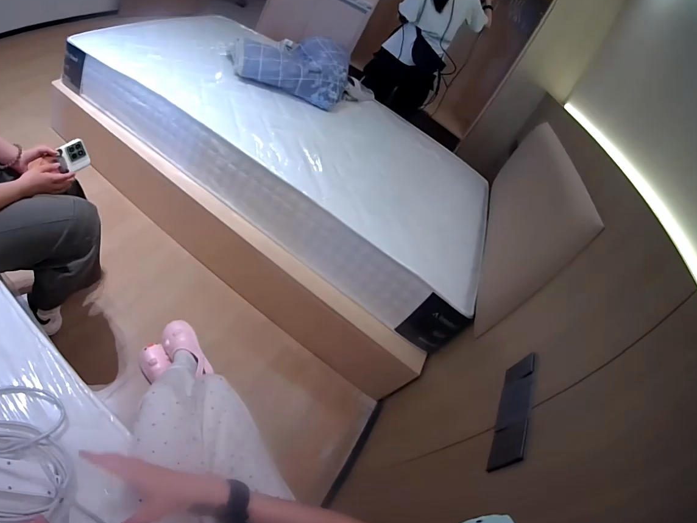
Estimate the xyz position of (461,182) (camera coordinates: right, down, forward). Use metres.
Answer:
(0.533, -0.354, 1.661)

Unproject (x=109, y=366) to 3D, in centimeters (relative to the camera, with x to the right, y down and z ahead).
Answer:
(-71.3, 33.7, 94.5)

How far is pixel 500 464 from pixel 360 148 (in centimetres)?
118.0

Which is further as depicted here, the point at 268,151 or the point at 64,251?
the point at 268,151

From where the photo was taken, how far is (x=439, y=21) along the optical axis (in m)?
1.694

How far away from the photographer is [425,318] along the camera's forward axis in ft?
3.822

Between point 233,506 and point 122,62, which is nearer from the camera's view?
point 233,506

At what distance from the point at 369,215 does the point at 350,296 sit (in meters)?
0.263

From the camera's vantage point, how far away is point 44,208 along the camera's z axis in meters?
0.542

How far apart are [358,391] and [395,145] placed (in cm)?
101.8

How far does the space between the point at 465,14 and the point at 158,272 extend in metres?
2.092

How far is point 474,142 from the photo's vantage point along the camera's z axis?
6.901 feet

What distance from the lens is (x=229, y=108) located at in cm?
119.0

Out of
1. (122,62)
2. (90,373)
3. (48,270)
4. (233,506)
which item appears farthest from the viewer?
(122,62)

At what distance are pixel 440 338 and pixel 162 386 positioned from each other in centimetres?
87.5

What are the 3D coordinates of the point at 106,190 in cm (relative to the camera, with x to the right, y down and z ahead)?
(-101.3, -29.8, 132.1)

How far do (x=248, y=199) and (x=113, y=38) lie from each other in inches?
40.54

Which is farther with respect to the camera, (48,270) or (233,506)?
(48,270)

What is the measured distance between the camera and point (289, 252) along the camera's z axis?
47.18 inches

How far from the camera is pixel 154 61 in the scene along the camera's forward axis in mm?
1207

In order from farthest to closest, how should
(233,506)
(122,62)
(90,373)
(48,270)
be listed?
(122,62) → (90,373) → (48,270) → (233,506)

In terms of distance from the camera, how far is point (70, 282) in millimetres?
665

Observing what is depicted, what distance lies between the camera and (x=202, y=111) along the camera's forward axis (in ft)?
3.680
